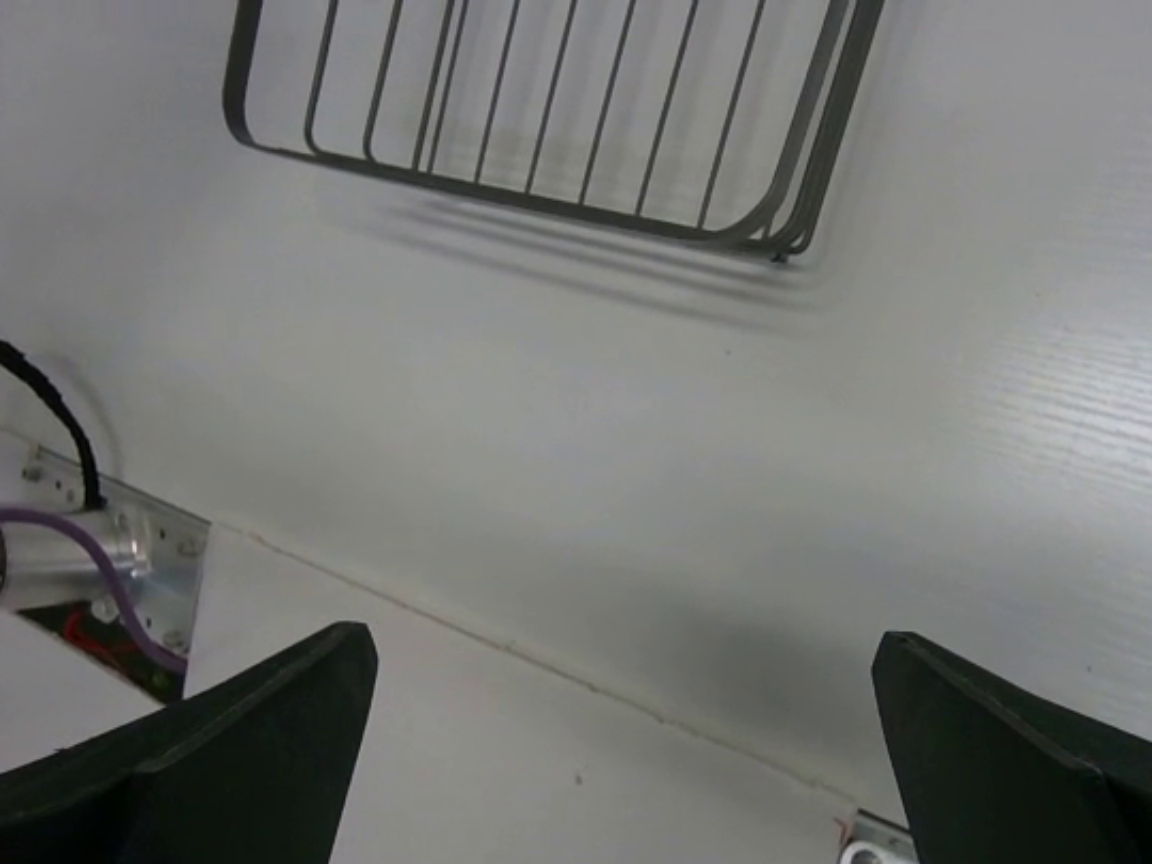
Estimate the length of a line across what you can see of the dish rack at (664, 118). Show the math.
Actual size: about 24.6 cm
Edge pixels: (229, 130), (843, 130)
Size in the image = 843 - 229 = 614 px
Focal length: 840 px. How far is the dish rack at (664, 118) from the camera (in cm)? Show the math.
Depth = focal length * actual size / size in the image = 840 * 24.6 / 614 = 33.7 cm
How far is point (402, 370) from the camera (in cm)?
44.1
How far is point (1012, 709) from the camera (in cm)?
10.1
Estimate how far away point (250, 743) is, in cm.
10.1
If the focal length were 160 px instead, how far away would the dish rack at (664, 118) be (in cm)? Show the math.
Depth = focal length * actual size / size in the image = 160 * 24.6 / 614 = 6.4 cm
